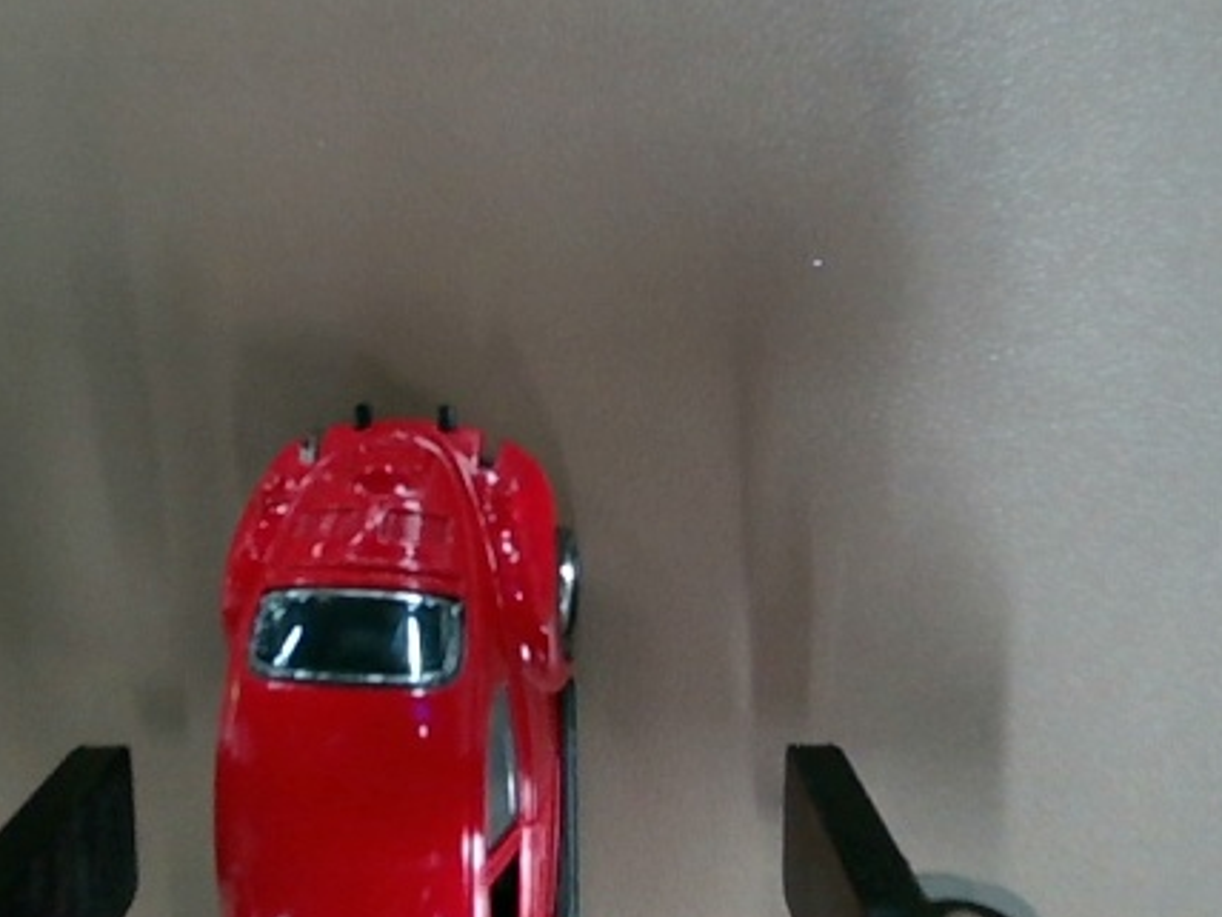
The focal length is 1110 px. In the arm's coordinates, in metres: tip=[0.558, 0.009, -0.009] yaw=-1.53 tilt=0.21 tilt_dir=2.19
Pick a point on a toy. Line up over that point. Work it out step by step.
Toy: at (386, 755)
Going straight down, the gripper lands at: (462, 768)
Gap right in the picture ≈ 0.000 m
Gap up in the picture ≈ 0.024 m
Picture right, in the arm's axes = (cos(yaw), sin(yaw)) = (cos(-1.53), sin(-1.53)) = (0.041, -0.999)
Picture up, in the arm's axes = (-sin(yaw), cos(yaw)) = (0.999, 0.041)
Move = gap right * picture right + gap up * picture up = 0.000 * (0.041, -0.999) + 0.024 * (0.999, 0.041) = (0.024, 0.001) m
New position = tip + move = (0.558, 0.009) + (0.024, 0.001) = (0.582, 0.010) m
Length of the move = sqrt(0.024^2 + 0.001^2) = 0.024 m
Lined up already (within 0.02 m)? 0.024 >= 0.02, so no
